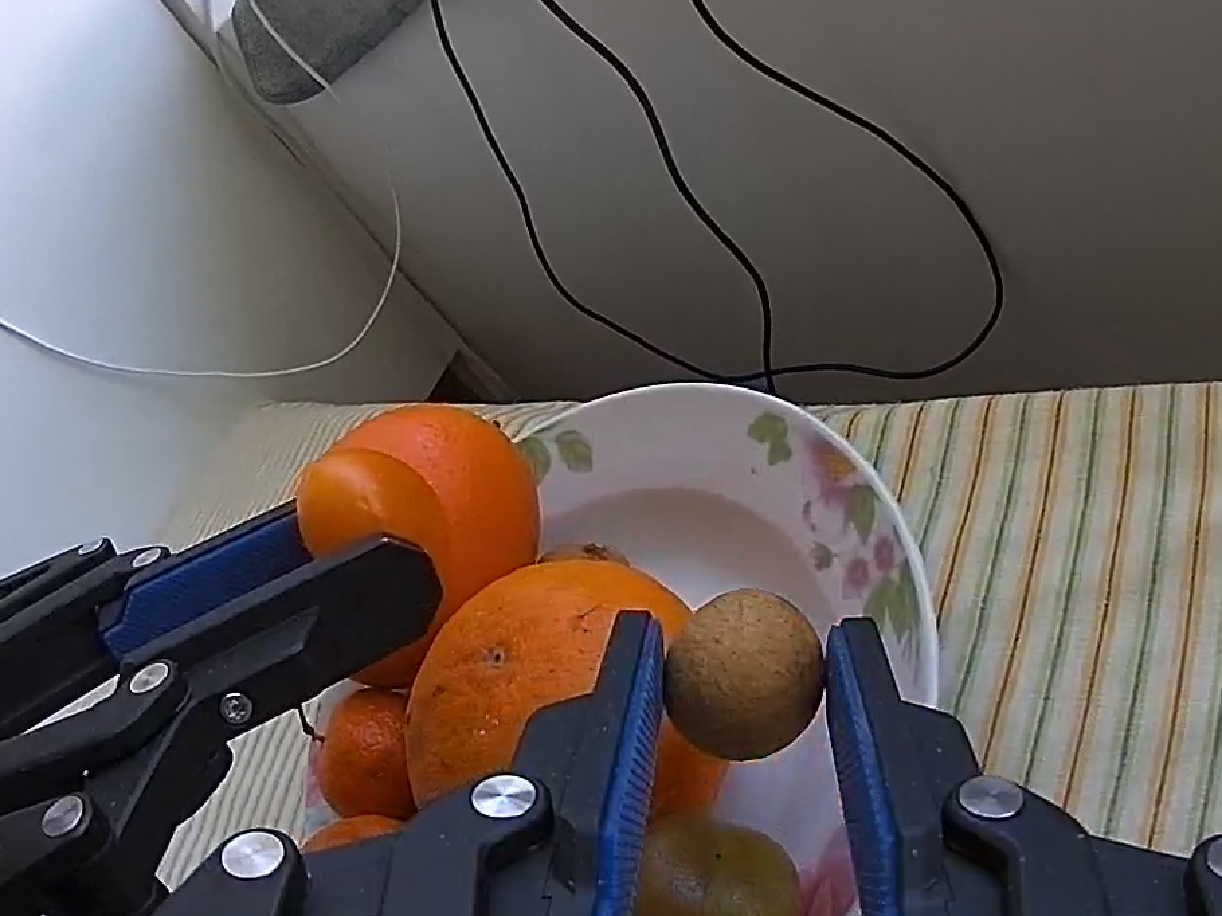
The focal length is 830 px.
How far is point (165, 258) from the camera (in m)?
0.428
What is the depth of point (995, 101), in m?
0.298
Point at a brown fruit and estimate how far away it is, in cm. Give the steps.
Pixel: (747, 670)
Edges: (692, 743), (796, 610)
Size in the image = √((796 - 692)² + (743 - 610)²) = 169 px
Real size ≈ 2.5 cm
Distance = focal length · real size / size in the image = 830 · 2.5 / 169 = 12.3 cm
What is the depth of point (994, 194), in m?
0.339
